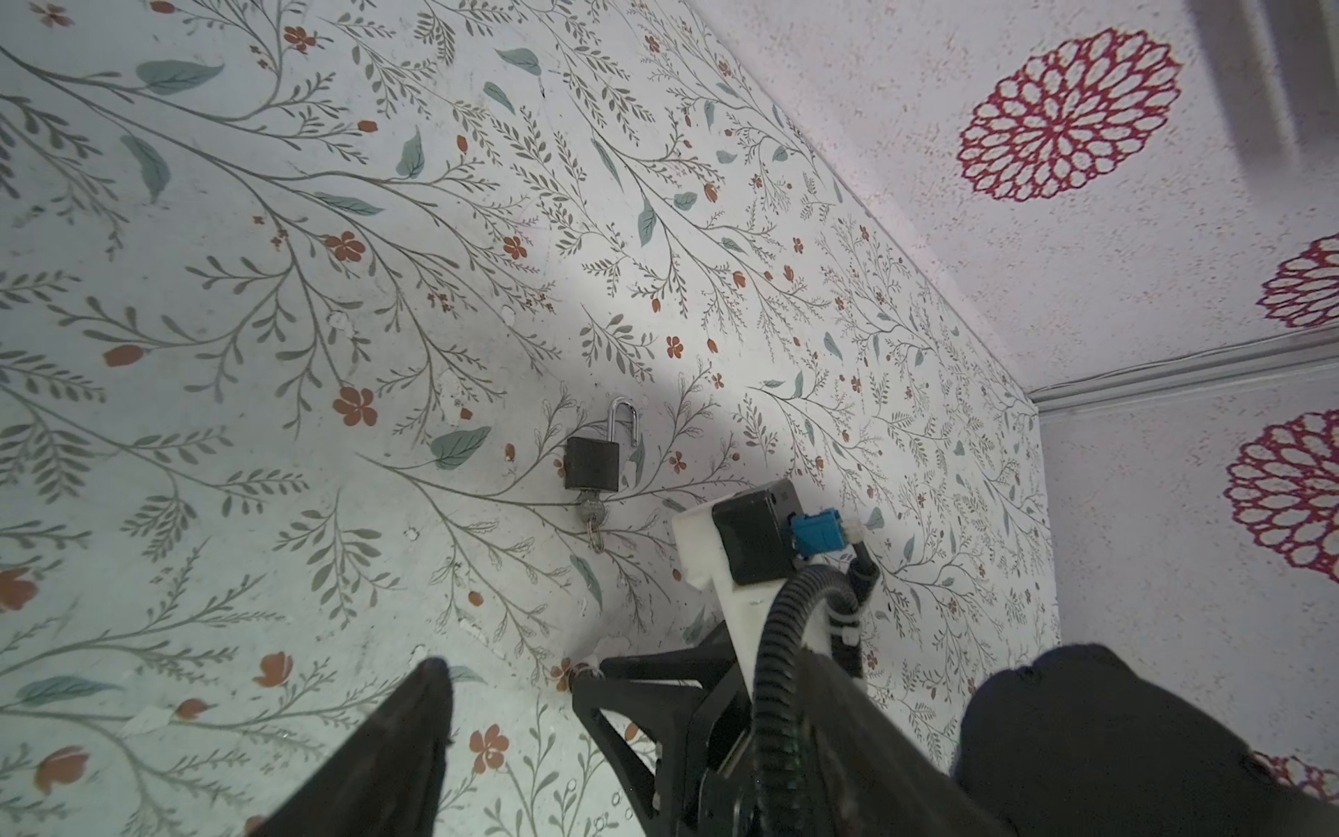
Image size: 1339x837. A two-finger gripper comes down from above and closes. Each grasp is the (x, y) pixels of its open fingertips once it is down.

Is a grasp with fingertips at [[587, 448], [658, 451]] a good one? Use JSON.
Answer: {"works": false, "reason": "finger_hits_object"}

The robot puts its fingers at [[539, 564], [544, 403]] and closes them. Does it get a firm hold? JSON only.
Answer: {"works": false, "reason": "misses"}

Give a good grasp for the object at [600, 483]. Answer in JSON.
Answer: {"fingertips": [[547, 478], [628, 484]]}

